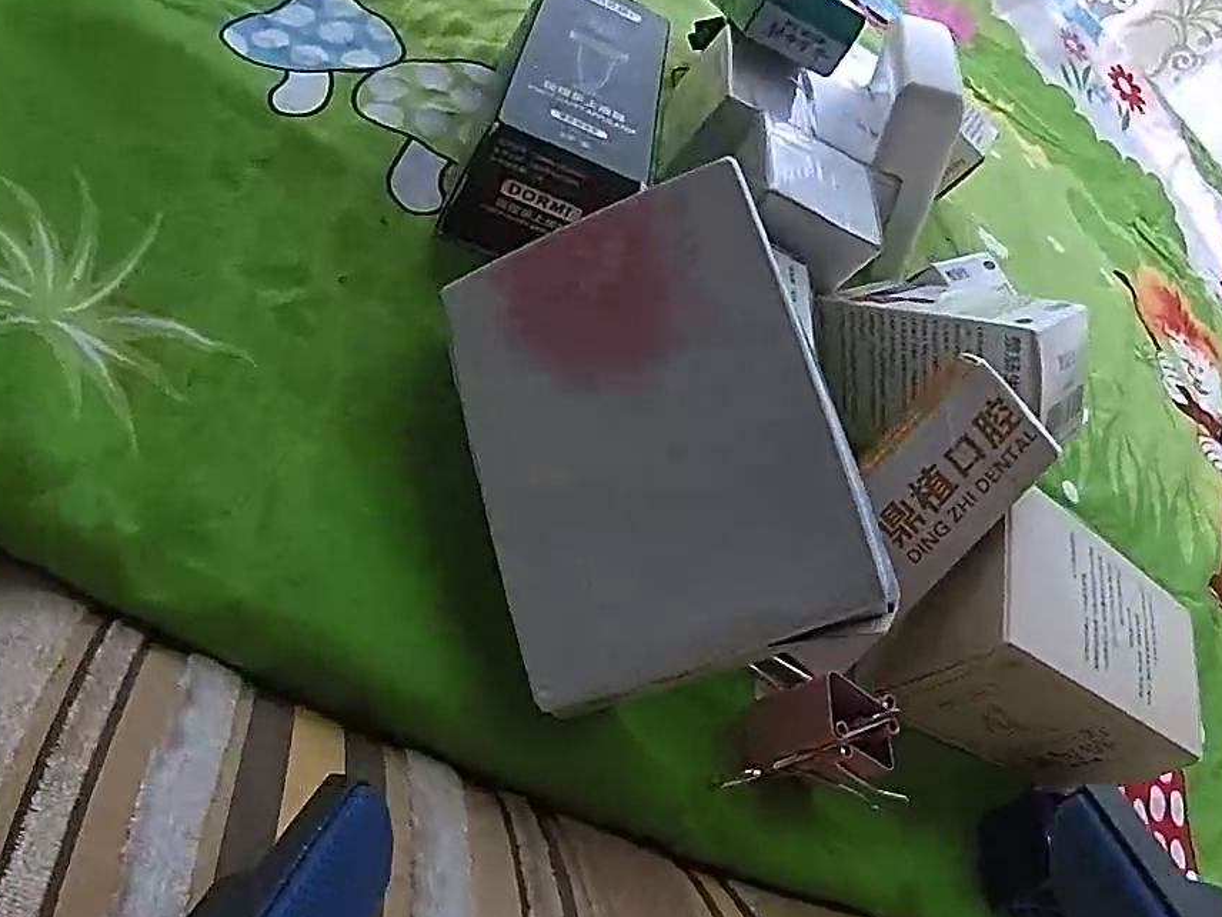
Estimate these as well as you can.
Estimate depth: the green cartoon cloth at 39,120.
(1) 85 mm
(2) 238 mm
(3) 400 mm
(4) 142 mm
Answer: 4
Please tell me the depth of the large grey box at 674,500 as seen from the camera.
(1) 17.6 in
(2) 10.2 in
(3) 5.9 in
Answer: 3
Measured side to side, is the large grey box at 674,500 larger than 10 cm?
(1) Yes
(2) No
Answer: 2
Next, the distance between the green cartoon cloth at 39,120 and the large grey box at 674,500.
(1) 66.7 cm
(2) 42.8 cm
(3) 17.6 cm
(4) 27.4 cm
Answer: 3
